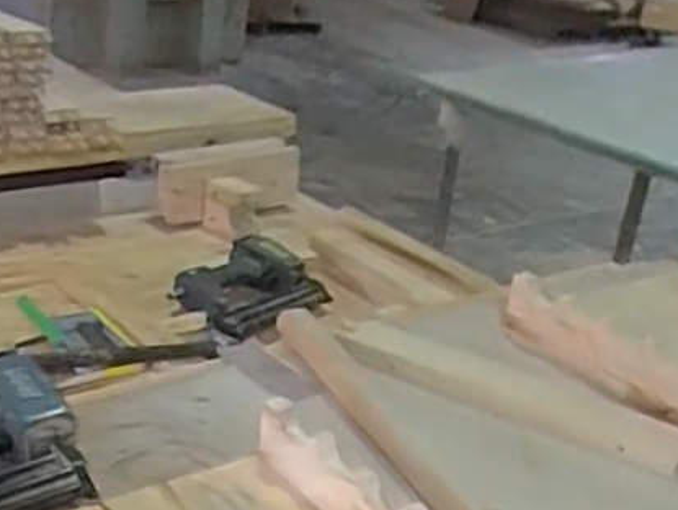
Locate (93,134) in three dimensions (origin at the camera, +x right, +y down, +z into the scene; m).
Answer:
(-0.368, -0.180, 1.556)

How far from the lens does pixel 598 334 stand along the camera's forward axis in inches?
41.29

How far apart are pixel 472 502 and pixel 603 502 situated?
113 mm

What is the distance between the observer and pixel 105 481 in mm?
808

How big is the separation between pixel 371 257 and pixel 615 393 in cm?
64.2

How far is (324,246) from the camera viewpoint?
5.201 ft

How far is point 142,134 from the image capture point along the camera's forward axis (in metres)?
1.69

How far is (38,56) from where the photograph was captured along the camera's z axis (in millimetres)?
1454

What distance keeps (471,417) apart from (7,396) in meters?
0.41

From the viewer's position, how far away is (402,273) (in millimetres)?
1618

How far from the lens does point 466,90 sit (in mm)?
2846

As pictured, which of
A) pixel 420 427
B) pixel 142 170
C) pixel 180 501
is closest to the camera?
pixel 180 501

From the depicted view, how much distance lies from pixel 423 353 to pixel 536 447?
0.16 meters

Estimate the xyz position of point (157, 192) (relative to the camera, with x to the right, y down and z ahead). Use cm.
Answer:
(-29.5, -10.2, 169.1)

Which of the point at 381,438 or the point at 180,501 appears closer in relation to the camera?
the point at 180,501

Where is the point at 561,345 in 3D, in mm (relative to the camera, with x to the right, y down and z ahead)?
(222, 91, 1071)

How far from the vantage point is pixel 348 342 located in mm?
1019

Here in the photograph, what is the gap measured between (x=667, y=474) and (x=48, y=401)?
0.52 meters

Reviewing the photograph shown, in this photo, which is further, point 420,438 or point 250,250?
point 250,250

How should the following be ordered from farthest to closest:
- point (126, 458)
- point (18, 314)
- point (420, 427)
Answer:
point (18, 314) → point (420, 427) → point (126, 458)

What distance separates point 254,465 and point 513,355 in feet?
1.20

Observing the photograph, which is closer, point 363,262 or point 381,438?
point 381,438

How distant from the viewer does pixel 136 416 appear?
885 mm
